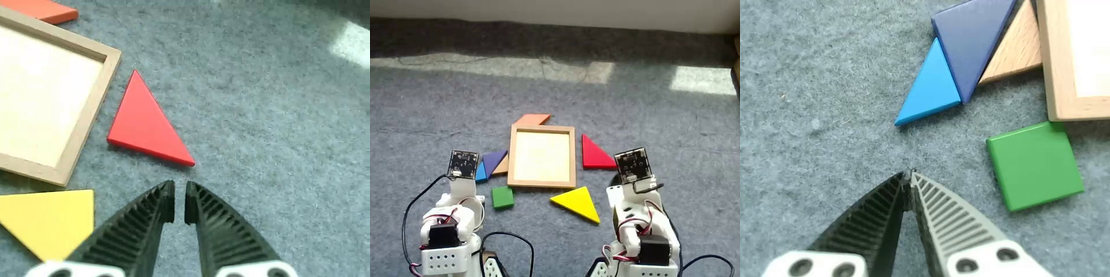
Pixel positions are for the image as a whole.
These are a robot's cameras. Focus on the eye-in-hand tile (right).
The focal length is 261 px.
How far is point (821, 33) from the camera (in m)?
0.143
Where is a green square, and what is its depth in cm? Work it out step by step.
Position in the image: (1035, 164)
Opposite edges: (996, 176), (1073, 154)
Span in pixels = √((1073 − 996)² + (176 − 154)²) = 80 px
Actual span ≈ 3.5 cm
Distance from the camera = focal length × actual span ÷ span in pixels = 261 × 3.5 ÷ 80 = 11.4 cm
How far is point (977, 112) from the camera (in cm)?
13.2
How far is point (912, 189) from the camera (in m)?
0.115
